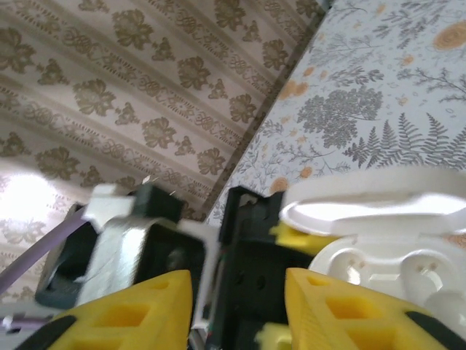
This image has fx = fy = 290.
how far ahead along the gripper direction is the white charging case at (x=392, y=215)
approx. 19 mm

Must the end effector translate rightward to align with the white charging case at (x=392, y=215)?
yes

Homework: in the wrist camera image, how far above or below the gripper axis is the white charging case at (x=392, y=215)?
13 mm up

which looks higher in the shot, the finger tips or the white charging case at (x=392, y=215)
the white charging case at (x=392, y=215)

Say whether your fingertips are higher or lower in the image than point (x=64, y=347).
higher

